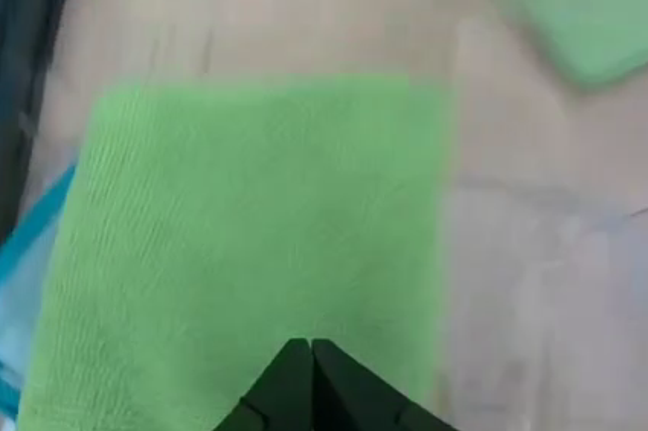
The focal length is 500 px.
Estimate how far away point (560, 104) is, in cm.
18.3
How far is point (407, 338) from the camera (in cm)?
12.5
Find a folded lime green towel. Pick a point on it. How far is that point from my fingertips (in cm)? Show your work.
Where the fingertips would meet: at (311, 364), depth ~ 11.0 cm
Folded lime green towel: at (249, 229), depth ~ 13.0 cm
Ahead = object depth - fingertip depth = 13.0 - 11.0 = 2.0 cm
Right of the fingertips ~ -1.5 cm
Down from the fingertips ~ -3.2 cm
Straight-line distance = sqrt(ahead**2 + right**2 + down**2) = sqrt(2.0**2 + (-1.5)**2 + (-3.2)**2) = 4.1 cm
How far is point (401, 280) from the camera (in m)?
0.127
